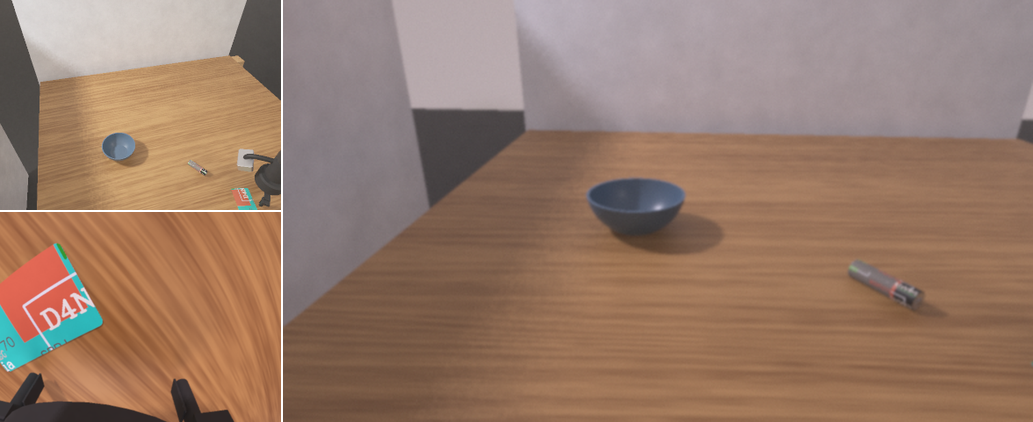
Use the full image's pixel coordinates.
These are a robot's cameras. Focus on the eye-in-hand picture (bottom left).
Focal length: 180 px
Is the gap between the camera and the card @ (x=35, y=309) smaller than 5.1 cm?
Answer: No.
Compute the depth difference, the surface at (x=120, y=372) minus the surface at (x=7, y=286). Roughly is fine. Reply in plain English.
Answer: It's 3 cm farther away.
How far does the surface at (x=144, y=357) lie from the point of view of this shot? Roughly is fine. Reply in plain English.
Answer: I'd estimate 12 cm.
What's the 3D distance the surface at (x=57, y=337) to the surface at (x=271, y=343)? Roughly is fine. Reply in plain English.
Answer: 17 cm
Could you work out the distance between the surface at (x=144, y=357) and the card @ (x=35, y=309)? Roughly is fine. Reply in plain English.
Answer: Estimated: 7 cm.
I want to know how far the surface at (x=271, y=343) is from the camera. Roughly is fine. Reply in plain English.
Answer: Around 13 cm.
